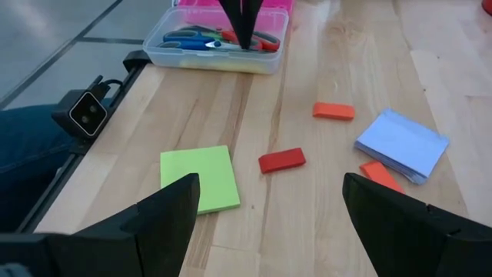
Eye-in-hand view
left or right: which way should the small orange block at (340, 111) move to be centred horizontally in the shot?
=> left
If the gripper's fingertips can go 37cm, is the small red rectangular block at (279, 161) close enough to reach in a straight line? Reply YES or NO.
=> YES.
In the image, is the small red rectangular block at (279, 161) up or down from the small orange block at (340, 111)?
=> down
